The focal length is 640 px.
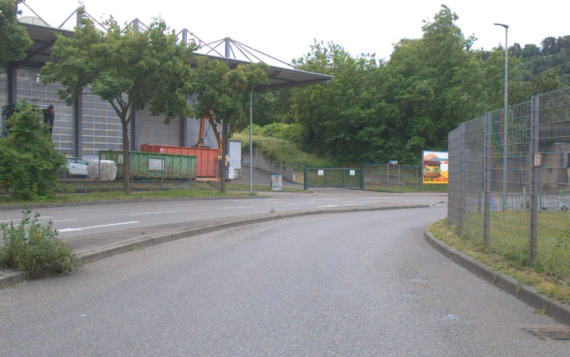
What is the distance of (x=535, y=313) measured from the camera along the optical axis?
7390 mm

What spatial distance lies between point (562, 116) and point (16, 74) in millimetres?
44567

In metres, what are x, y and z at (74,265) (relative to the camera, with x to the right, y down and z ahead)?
(-3.09, 1.21, 9.58)

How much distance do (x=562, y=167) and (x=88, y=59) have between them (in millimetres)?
27472

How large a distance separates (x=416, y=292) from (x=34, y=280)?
518cm

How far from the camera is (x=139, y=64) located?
31913 millimetres

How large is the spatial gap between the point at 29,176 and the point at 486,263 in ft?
73.8

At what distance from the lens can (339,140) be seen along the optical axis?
6941 cm

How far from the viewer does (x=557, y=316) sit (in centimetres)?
719

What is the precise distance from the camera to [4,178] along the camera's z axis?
89.8ft

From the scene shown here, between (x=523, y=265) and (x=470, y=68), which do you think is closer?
(x=523, y=265)

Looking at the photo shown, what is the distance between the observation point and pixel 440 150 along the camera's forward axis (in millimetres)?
60712

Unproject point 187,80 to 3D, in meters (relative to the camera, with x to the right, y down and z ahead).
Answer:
(-5.14, -4.91, 34.14)

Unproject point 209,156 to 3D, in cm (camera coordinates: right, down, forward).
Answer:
(-644, -183, 5565)

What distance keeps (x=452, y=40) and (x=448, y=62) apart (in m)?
2.80

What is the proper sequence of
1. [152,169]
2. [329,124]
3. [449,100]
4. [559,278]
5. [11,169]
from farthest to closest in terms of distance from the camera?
[329,124], [449,100], [152,169], [11,169], [559,278]

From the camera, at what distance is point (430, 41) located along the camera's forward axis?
64855mm

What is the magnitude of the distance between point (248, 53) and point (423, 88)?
54.2ft

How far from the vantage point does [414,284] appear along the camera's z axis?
9.28 meters

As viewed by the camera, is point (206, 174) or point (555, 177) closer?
point (555, 177)

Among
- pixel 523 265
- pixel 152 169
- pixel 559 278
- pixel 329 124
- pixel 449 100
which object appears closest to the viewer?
pixel 559 278

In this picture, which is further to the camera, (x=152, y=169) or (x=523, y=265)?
(x=152, y=169)

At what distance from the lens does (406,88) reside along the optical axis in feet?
208
